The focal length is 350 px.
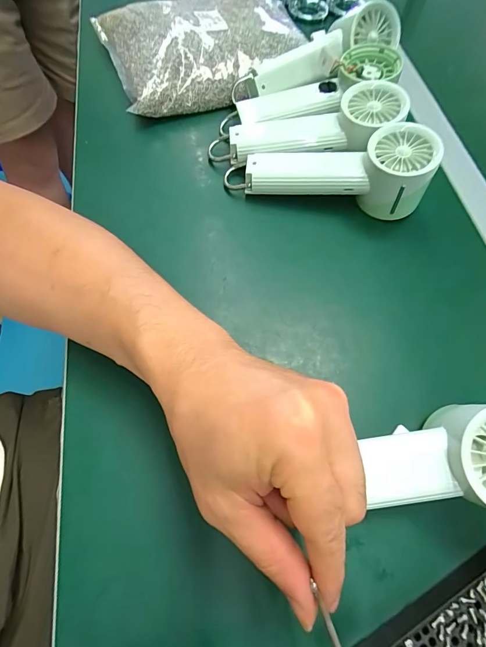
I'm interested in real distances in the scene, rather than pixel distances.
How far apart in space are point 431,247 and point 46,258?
330mm

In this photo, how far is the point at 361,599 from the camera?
219 mm

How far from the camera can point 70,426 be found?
0.840ft

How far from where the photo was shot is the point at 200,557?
222 millimetres

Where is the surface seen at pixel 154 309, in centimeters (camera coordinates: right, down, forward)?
(-5.1, -0.8, 20.2)

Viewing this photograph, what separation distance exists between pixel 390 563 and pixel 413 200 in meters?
0.298

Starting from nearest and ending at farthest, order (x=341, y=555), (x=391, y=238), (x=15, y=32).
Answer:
(x=341, y=555) → (x=391, y=238) → (x=15, y=32)

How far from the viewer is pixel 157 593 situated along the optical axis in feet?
0.705

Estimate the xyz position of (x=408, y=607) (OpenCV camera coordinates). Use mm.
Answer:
(103, 176, 219)

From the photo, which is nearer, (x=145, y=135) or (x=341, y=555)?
(x=341, y=555)

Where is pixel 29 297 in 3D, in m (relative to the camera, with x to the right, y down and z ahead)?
(-0.144, -0.017, 0.238)

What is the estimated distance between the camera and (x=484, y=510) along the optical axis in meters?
0.237

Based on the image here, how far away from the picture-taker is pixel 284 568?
15.8 centimetres

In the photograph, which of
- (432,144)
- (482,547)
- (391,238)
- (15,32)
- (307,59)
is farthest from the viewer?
(15,32)

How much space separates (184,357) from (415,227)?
0.283 m

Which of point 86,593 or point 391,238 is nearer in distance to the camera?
point 86,593

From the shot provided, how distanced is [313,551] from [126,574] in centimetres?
13.8

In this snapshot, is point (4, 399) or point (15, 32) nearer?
point (4, 399)

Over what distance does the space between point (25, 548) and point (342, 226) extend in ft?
1.455

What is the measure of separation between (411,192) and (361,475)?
261 millimetres

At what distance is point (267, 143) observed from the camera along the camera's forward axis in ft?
1.162

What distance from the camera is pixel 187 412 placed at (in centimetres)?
16.7

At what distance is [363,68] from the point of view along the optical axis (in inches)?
14.70
